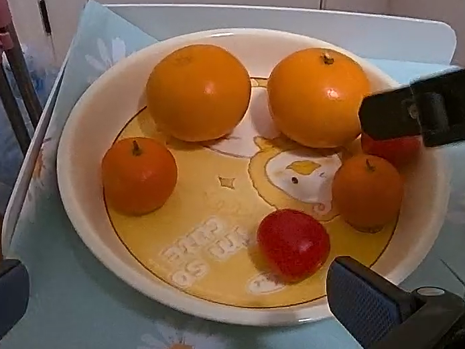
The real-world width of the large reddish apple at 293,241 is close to 0.031 m.
